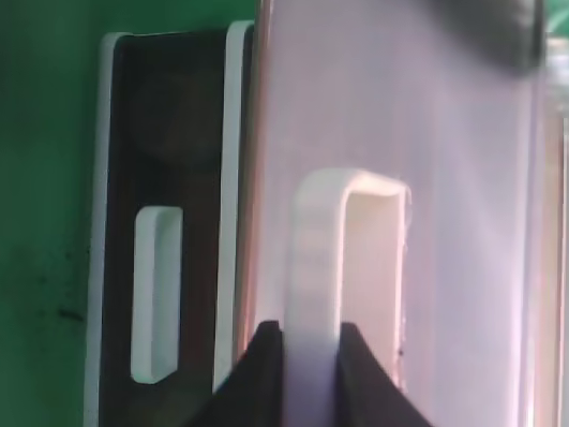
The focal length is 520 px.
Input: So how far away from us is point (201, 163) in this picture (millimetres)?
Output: 282 millimetres.
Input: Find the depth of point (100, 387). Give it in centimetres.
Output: 30.2 centimetres.
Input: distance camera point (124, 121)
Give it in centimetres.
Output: 30.0 centimetres.
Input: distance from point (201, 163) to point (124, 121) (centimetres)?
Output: 5.5 centimetres.
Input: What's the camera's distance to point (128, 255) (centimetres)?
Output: 29.6 centimetres.
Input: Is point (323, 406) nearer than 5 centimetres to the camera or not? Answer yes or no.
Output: No.
